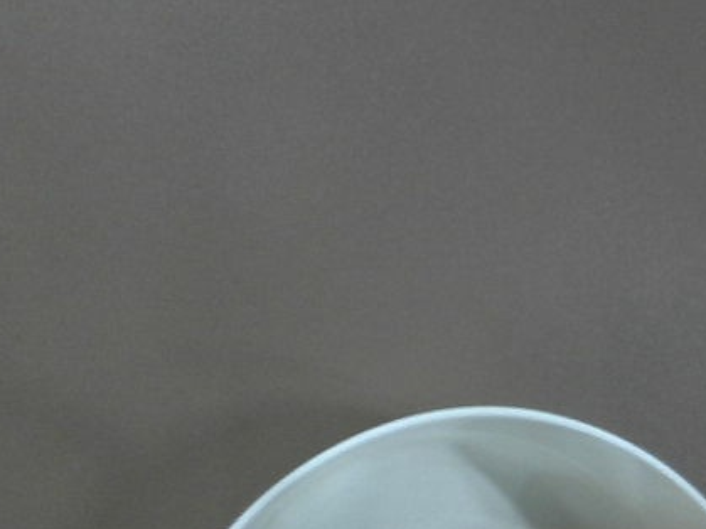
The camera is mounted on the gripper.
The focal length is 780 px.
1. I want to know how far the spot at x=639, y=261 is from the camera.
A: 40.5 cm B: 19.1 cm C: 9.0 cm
B
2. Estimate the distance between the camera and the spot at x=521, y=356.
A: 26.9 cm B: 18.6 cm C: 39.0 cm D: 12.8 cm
B
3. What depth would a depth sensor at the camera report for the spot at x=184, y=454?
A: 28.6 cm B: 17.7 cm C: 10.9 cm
B
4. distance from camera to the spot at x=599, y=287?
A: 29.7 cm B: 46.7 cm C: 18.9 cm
C
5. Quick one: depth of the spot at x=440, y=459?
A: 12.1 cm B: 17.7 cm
B
